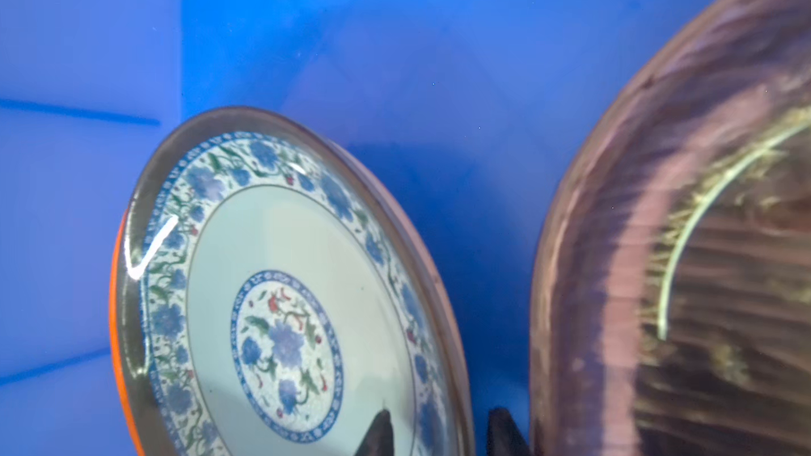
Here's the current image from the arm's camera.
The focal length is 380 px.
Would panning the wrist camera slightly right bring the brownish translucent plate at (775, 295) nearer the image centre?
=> Yes.
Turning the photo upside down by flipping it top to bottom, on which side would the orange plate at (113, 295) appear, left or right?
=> Left.
